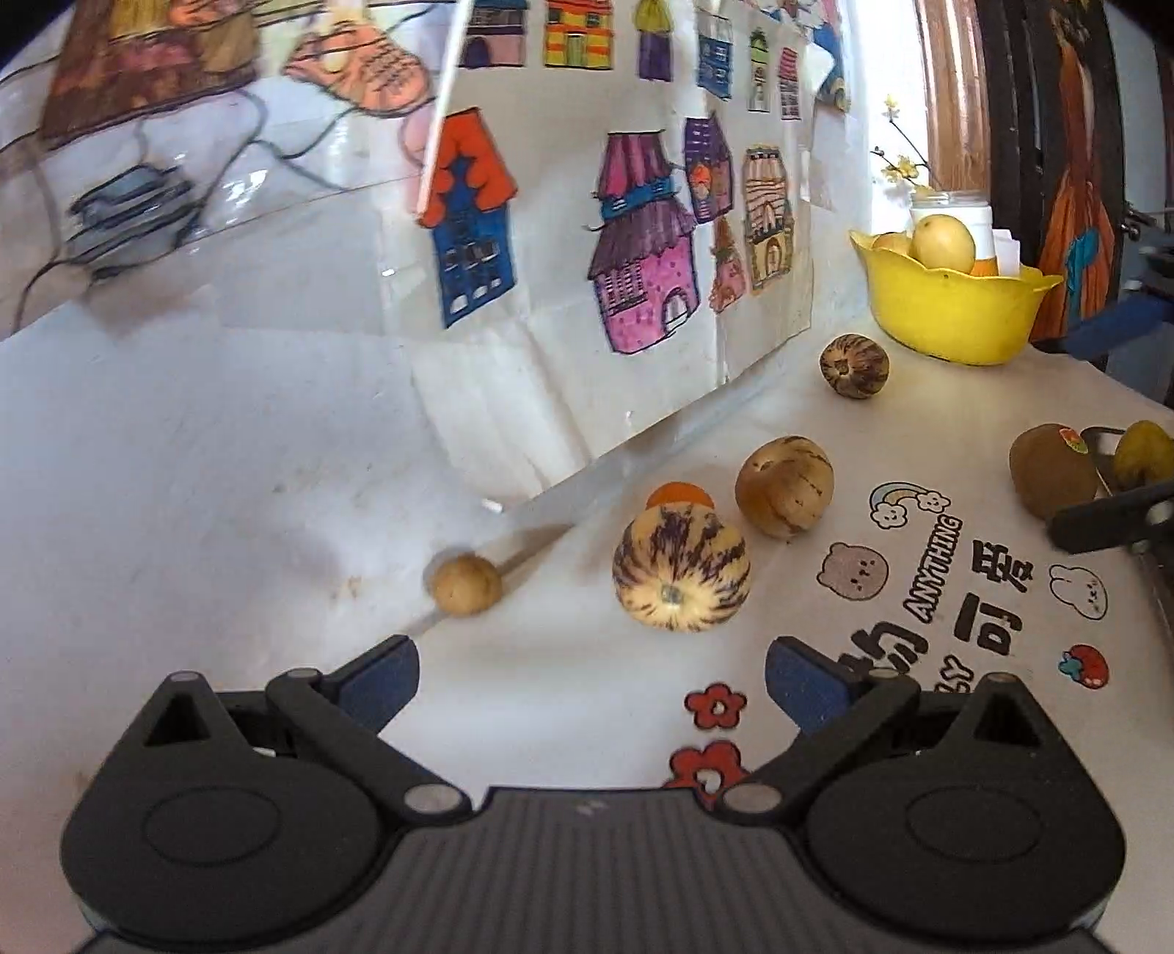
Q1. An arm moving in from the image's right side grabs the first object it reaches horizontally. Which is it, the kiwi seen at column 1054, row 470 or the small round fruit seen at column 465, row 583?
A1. the kiwi

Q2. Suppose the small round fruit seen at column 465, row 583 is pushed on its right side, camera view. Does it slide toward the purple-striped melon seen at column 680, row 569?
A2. no

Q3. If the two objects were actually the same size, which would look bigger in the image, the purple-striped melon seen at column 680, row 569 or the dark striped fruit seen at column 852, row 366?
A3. the purple-striped melon

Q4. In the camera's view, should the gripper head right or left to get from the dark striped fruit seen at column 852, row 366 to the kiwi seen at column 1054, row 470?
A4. right

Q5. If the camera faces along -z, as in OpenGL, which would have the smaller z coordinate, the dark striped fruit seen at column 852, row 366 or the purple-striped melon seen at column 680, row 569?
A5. the dark striped fruit

